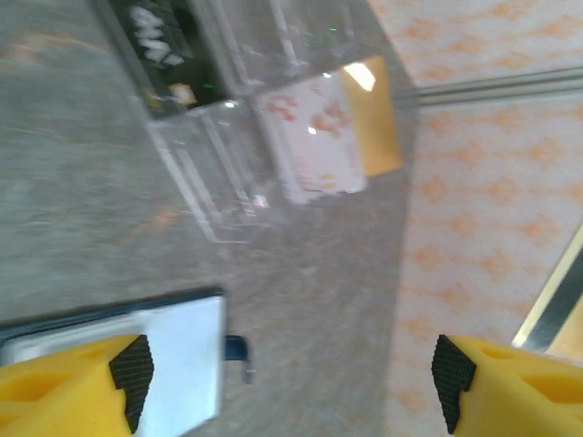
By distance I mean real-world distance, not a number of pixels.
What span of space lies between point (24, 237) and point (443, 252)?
68.2cm

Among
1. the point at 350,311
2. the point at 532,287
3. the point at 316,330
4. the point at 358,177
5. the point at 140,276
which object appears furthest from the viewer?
the point at 532,287

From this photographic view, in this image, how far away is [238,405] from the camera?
314mm

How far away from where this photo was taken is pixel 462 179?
0.705 meters

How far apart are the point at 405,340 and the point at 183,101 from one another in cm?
64.7

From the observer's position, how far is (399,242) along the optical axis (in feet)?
2.198

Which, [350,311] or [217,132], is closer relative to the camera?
[217,132]

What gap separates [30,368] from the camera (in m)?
0.071

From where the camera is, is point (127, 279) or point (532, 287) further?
point (532, 287)

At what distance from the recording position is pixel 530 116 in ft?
2.178

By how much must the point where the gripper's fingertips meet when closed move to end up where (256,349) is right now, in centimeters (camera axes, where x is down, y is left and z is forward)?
(8.6, 3.0, 23.8)

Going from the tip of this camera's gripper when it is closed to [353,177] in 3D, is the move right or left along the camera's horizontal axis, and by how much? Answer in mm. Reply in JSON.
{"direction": "right", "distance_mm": 48}

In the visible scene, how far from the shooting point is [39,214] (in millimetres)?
177

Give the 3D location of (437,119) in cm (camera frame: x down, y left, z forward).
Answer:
(-21.1, -31.8, 75.4)

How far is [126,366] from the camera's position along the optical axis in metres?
0.084

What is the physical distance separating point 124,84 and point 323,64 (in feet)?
0.410

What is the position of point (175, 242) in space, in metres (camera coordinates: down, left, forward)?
(0.016, 0.077, 0.247)

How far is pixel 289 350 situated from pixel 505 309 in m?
0.458

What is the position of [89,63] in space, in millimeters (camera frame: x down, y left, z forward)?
(-84, 106, 191)

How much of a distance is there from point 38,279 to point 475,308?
67.9 centimetres

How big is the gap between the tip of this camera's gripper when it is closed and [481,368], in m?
0.044

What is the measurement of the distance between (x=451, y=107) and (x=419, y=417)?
0.616 meters

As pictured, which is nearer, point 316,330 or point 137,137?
point 137,137

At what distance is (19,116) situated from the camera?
0.548 feet

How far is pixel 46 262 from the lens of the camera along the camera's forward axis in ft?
0.592

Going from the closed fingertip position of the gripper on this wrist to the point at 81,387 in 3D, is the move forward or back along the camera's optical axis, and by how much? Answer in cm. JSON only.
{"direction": "back", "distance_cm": 2.6}

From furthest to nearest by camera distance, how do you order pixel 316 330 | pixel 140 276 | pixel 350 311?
1. pixel 350 311
2. pixel 316 330
3. pixel 140 276
